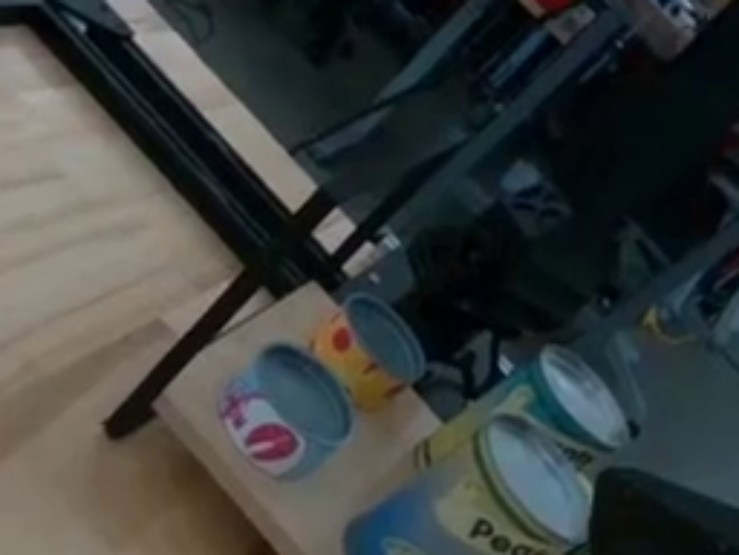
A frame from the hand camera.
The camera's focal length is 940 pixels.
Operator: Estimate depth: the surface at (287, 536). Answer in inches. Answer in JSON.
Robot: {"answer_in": 17.5}
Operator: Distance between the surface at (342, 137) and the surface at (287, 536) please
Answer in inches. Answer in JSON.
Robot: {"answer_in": 111.3}
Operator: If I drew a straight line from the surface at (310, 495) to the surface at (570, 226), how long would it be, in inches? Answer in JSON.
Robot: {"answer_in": 9.2}
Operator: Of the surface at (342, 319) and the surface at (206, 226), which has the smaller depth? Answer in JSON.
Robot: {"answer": "surface at (342, 319)"}
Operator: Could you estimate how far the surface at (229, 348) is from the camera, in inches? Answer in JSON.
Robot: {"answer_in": 19.7}
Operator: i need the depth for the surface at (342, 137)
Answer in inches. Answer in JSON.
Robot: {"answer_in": 126.3}
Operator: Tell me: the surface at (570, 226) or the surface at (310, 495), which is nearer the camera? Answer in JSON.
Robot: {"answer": "surface at (310, 495)"}
